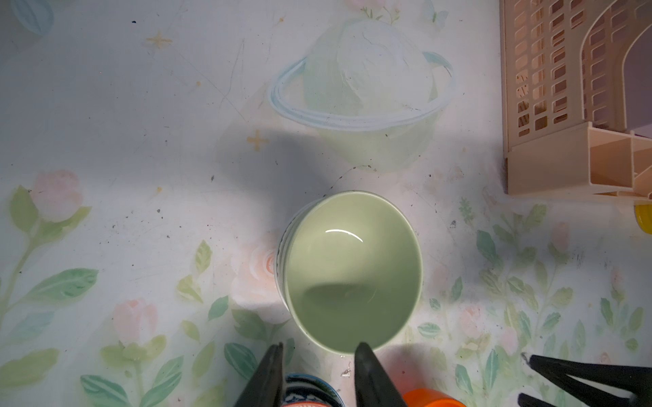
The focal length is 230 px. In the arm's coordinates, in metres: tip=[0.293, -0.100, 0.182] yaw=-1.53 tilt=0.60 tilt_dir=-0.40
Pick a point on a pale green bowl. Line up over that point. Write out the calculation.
Pale green bowl: at (349, 272)
Spot straight below the gripper: (277, 275)
Error right in the image ~ 0.082 m
Error up in the image ~ 0.002 m
Image right, in the arm's axes = (cos(yaw), sin(yaw)) = (cos(-1.53), sin(-1.53)) = (0.041, -0.999)
Image up, in the arm's axes = (-sin(yaw), cos(yaw)) = (0.999, 0.041)
Move = error right * image right + error up * image up = 0.082 * (0.041, -0.999) + 0.002 * (0.999, 0.041) = (0.005, -0.082) m
Target = tip + move = (0.293, -0.100) + (0.005, -0.082) = (0.298, -0.182) m
Length of the move = sqrt(0.005**2 + (-0.082)**2) = 0.082 m
Lined up to begin with (within 0.02 m)? 0.082 >= 0.02, so no
